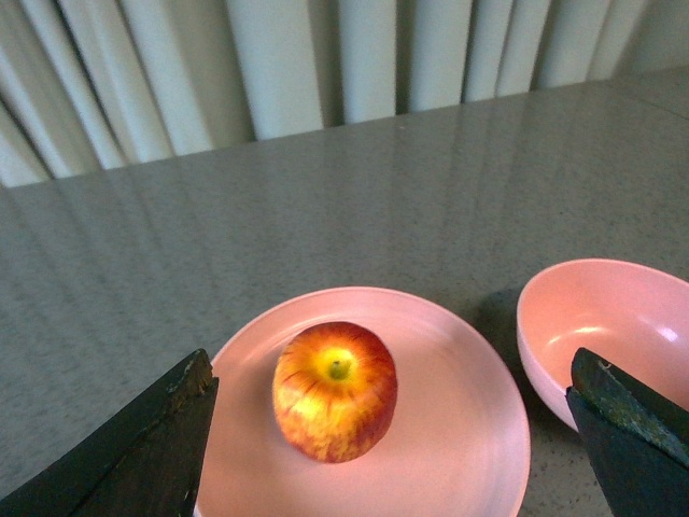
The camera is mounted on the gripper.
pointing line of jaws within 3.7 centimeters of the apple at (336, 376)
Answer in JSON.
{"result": false}

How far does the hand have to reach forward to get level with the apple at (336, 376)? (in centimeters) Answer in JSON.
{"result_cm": 8.5}

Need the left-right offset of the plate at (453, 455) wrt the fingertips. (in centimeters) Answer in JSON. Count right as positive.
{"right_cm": 5.5}

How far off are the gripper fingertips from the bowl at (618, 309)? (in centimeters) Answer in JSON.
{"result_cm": 27.2}

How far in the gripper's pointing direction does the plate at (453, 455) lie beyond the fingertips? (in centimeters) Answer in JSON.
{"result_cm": 8.3}

